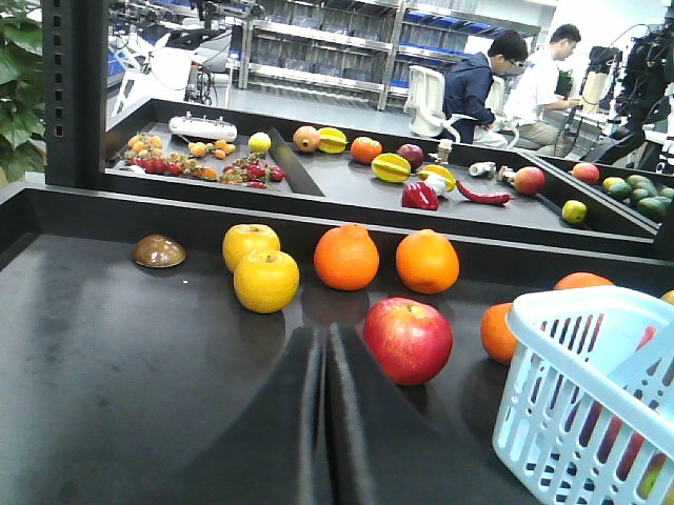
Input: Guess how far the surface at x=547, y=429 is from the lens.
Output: Estimated at 17.0in.
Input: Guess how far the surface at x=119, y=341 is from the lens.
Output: Estimated at 22.0in.
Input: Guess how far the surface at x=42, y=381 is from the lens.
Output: Estimated at 18.9in.
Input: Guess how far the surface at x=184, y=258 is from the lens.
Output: Estimated at 30.2in.
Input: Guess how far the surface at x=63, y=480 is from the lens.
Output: Estimated at 15.3in.
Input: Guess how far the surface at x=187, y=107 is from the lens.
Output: Estimated at 59.1in.
